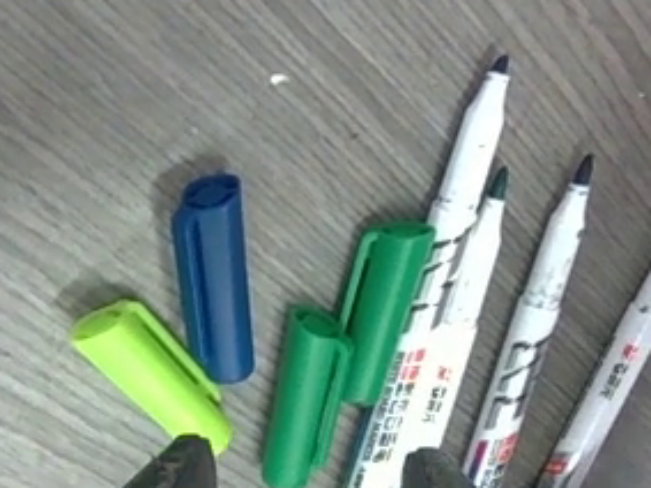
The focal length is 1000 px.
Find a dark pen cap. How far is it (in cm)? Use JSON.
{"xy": [316, 355], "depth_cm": 20.8}
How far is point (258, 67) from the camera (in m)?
0.18
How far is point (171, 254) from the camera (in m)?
0.20
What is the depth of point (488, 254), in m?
0.22
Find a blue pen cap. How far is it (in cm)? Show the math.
Location: (208, 224)
Opposite edges: (204, 177), (220, 384)
Apparent size = √((220 − 204)² + (384 − 177)²) = 208 px
True size ≈ 4.2 cm
Distance = focal length × true size ÷ apparent size = 1000 × 4.2 ÷ 208 = 20.2 cm
